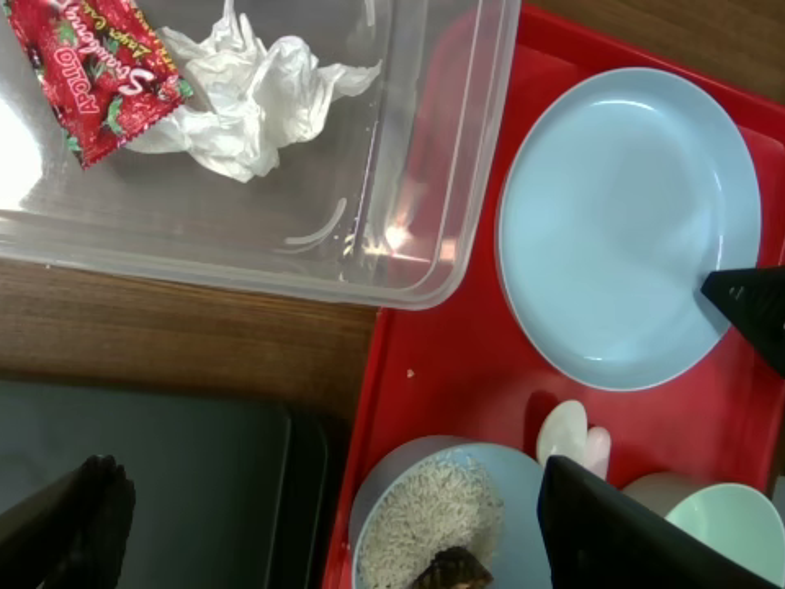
Is the tissue wad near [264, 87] at a smaller or larger distance from the camera than the plate near [632, 205]? Say closer or farther.
Answer:
closer
If the goal is to move the gripper away from the red serving tray near [460, 382], is the correct sideways direction left or right?
Answer:
left
If the robot picked up the tissue wad and carried it over to the red serving tray near [460, 382], would it move up or down in the image?
Answer:
down
Hey, the gripper's getting a bit close to the red wrapper — which way should it scoot sideways to back off?
Answer:
right
